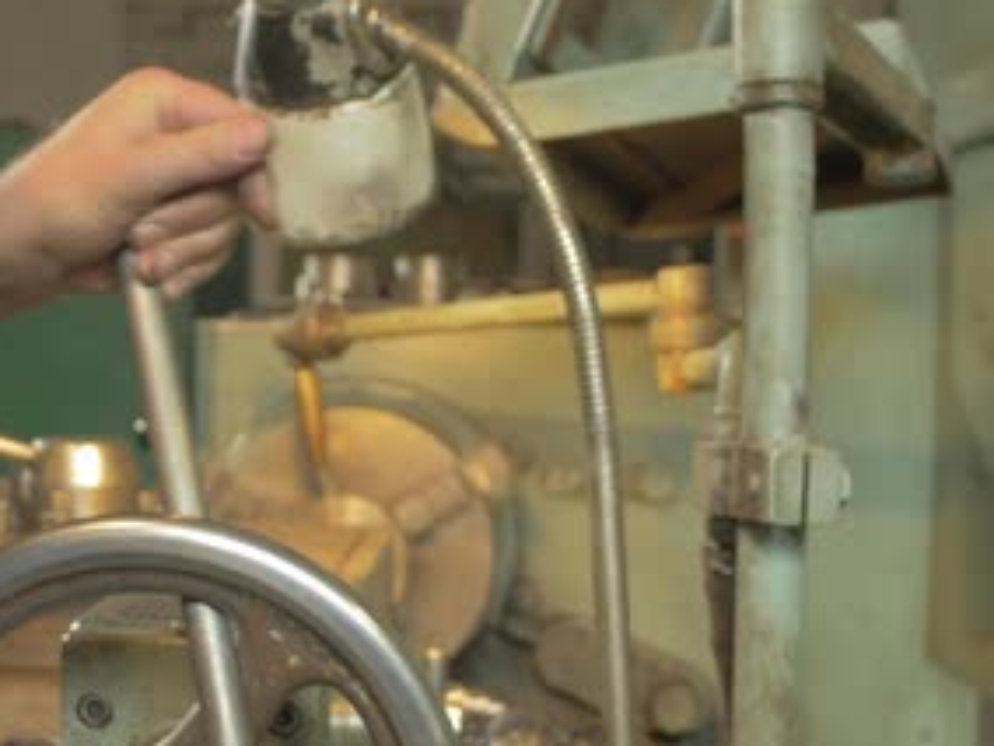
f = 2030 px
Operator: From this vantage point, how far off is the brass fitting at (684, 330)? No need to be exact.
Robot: roughly 1.2 meters
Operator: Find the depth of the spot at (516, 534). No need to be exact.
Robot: roughly 1.6 meters
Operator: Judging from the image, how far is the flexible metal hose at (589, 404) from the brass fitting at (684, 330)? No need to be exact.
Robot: roughly 0.4 meters
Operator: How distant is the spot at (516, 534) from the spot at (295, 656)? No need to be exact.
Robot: roughly 0.8 meters
